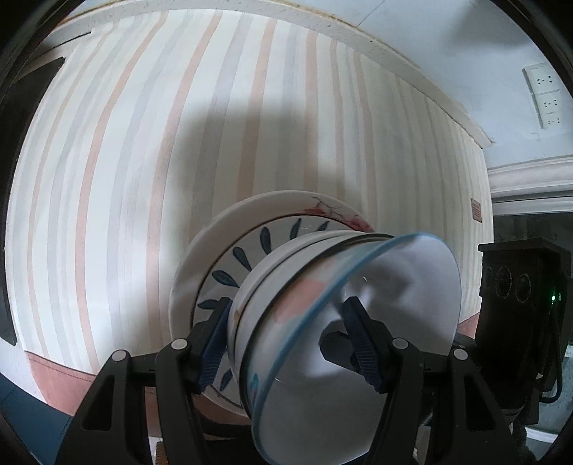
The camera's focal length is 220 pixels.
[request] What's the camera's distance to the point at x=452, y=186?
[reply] 31.1 centimetres
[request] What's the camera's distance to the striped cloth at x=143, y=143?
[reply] 15.2 centimetres
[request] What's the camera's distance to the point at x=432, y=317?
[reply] 10.0 centimetres
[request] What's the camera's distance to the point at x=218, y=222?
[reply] 13.4 centimetres
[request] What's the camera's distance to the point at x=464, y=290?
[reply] 33.1 centimetres
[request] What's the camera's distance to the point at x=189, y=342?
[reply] 7.4 centimetres
